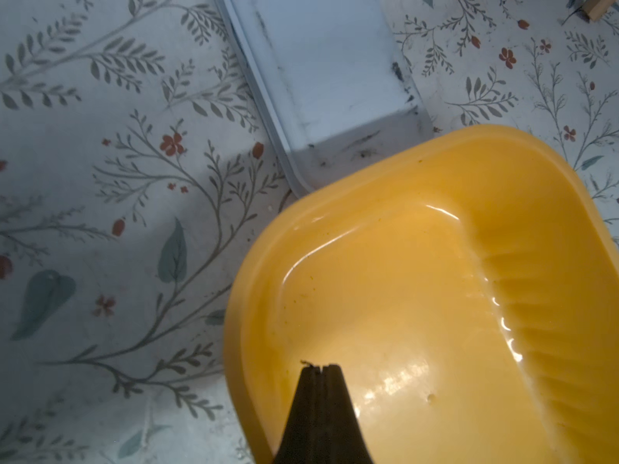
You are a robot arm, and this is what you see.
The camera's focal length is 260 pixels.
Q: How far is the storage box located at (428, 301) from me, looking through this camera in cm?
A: Approximately 15.5 centimeters.
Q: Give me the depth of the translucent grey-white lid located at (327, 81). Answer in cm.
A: Close to 14.0 centimeters.
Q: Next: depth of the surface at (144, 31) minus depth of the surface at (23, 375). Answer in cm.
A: It's 3.2 centimeters deeper.
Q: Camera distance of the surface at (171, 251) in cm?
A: The camera is 14.3 centimeters from the surface at (171, 251).
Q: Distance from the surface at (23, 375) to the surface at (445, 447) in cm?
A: They're about 22.0 centimeters apart.
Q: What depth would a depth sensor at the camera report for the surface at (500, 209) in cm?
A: 14.2 centimeters.
